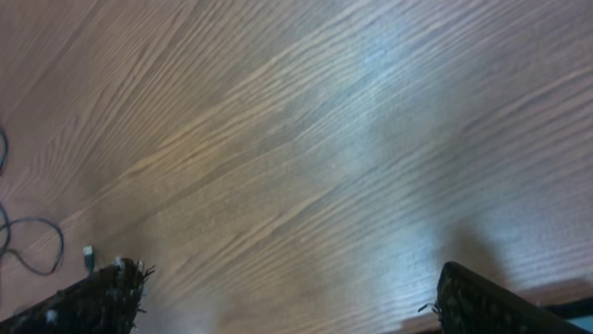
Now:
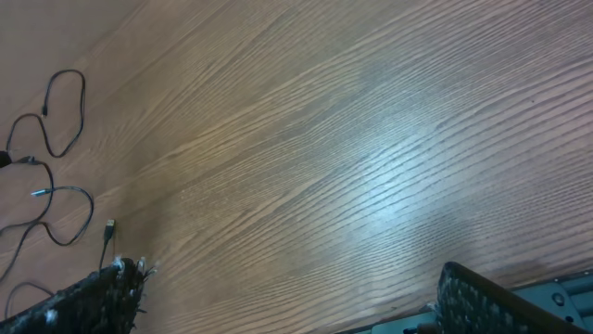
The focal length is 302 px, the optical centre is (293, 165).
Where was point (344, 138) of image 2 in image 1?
[344, 146]
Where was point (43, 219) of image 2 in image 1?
[10, 246]
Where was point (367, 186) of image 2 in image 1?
[379, 203]
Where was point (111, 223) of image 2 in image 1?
[89, 250]
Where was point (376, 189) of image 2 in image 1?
[391, 207]
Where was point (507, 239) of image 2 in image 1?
[549, 258]
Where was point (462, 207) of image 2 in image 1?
[497, 224]
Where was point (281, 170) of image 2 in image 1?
[271, 187]
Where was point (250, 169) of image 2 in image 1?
[233, 187]
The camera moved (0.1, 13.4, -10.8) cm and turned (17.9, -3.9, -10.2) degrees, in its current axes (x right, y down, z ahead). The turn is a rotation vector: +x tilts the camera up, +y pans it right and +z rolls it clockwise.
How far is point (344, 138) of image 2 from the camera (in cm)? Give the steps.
Match in image 1: (344, 146)
Lens distortion: small
Corrected for the turn = (344, 146) rotated by (-17.9, 3.9, 10.2) degrees = (362, 254)
Disparity in y = 254 - 138 = 116 px
Pixels from centre = 254 - 165 = 89 px
Depth = (focal length × move down - pixels from centre × move ahead) / disparity = (302 × 13.4 - 89 × (-10.8)) / 116 = (4046.8 - (-961.2)) / 116 = 5008 / 116 = 43.2 cm
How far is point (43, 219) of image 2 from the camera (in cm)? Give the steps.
Match in image 1: (10, 246)
Lens distortion: small
Corrected for the turn = (10, 246) rotated by (-17.9, 3.9, 10.2) degrees = (-1, 294)
Disparity in y = 294 - 219 = 75 px
Pixels from centre = 294 - 165 = 129 px
Depth = (focal length × move down - pixels from centre × move ahead) / disparity = (302 × 13.4 - 129 × (-10.8)) / 75 = (4046.8 - (-1393.2)) / 75 = 5440 / 75 = 72.5 cm
